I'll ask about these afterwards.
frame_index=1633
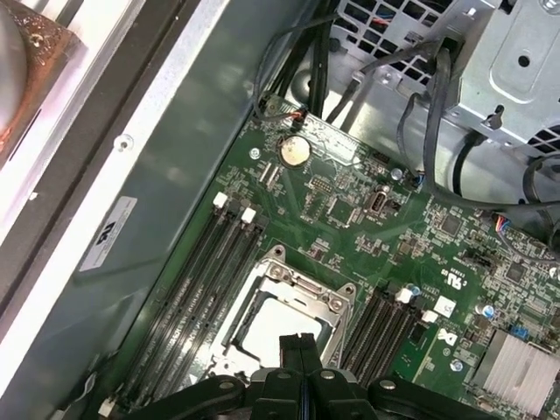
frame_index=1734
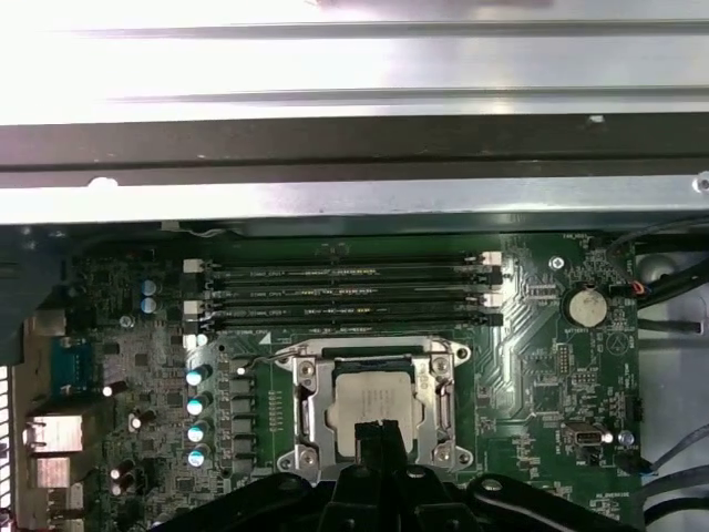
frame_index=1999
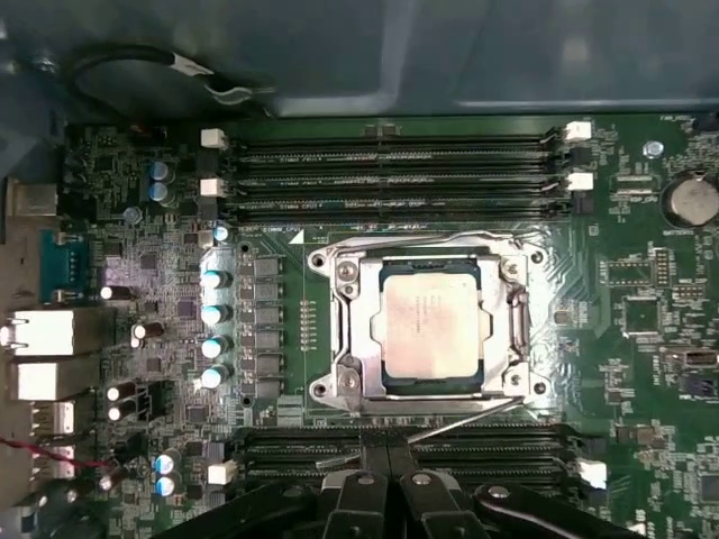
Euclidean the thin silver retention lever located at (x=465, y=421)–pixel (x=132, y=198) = 17 cm
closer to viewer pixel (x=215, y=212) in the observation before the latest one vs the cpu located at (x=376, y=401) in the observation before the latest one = pixel (x=215, y=212) in the observation before the latest one
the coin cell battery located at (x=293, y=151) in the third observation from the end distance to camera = 24 cm
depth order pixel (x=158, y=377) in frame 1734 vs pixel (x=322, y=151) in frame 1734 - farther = pixel (x=158, y=377) in frame 1734
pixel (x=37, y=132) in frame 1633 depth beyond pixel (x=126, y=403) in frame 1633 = 4 cm
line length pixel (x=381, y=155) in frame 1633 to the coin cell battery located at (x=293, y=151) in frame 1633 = 6 cm
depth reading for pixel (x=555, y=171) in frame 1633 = 27 cm
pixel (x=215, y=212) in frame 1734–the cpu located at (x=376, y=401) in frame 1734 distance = 17 cm
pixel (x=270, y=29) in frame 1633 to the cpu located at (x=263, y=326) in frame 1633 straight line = 18 cm
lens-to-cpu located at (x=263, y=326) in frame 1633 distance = 23 cm
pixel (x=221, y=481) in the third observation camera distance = 17 cm
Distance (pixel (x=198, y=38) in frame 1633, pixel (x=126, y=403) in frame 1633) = 22 cm
